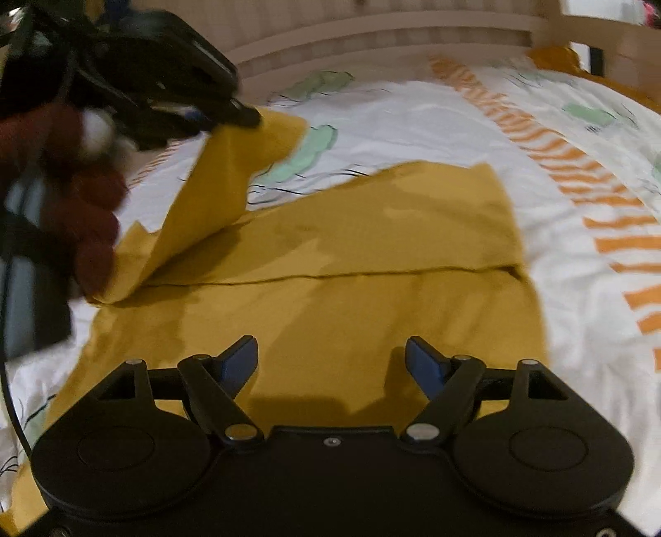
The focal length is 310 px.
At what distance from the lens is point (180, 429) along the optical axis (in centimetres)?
5.3

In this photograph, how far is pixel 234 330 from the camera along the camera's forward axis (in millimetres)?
213

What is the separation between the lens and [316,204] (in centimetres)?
31.1

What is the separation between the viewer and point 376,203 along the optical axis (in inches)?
11.00

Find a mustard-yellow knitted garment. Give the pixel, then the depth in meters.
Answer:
(372, 264), 0.225 meters

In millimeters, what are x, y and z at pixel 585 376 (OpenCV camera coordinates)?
(141, 59, 120)

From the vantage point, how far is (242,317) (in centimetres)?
22.2

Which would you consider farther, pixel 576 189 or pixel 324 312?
pixel 576 189

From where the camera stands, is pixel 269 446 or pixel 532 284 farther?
pixel 532 284

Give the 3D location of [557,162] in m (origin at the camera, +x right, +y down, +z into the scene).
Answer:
(0.271, -0.130, 0.282)

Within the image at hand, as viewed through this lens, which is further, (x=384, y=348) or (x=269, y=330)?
(x=269, y=330)

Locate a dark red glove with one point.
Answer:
(83, 215)

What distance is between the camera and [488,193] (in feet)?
0.82

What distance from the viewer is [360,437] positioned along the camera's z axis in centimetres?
5.7

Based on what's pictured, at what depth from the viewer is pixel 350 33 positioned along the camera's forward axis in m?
0.89

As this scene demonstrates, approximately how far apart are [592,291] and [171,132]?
0.29m

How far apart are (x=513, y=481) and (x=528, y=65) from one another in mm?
1192

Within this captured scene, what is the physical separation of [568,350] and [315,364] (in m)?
0.15

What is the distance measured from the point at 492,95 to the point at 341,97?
0.38m
